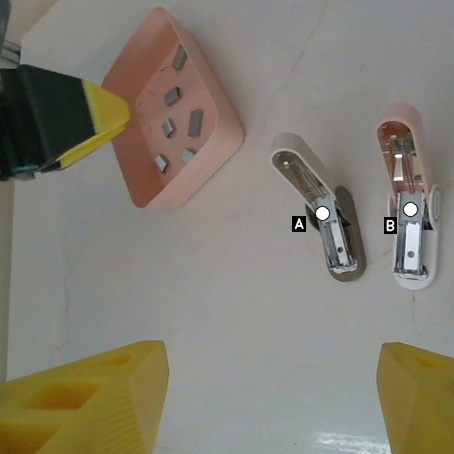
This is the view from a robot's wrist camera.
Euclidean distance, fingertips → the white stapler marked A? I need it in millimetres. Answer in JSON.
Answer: {"result_mm": 176}
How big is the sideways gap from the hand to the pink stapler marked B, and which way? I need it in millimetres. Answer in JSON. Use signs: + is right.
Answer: {"right_mm": 85}
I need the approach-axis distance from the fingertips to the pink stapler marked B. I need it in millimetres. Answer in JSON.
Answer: {"result_mm": 139}
